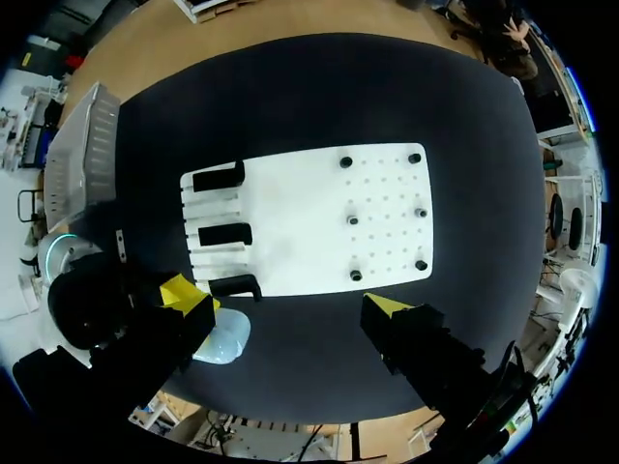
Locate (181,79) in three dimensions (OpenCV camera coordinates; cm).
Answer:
(-17.7, -22.5, 21.8)

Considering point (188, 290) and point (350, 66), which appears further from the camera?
point (350, 66)

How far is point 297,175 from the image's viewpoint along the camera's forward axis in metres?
0.210

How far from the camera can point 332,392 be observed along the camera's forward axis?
24.5 cm

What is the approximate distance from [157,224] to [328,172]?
0.239 meters

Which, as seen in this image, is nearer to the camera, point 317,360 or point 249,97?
point 249,97

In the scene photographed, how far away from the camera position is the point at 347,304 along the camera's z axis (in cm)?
22.5

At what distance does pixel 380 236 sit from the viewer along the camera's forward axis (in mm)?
207

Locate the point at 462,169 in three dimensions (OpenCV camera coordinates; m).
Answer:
(0.212, -0.072, 0.190)

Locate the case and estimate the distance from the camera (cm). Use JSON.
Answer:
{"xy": [221, 338], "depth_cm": 10.0}

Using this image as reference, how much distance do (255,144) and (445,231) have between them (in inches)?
9.77

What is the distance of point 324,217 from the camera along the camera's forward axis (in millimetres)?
212

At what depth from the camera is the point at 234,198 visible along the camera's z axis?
22.0cm

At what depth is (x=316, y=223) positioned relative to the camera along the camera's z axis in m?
0.213

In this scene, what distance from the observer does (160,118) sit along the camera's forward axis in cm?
22.7

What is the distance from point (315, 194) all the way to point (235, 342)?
0.158 metres

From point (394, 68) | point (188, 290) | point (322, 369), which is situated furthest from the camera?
point (322, 369)

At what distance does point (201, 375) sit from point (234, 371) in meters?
0.084
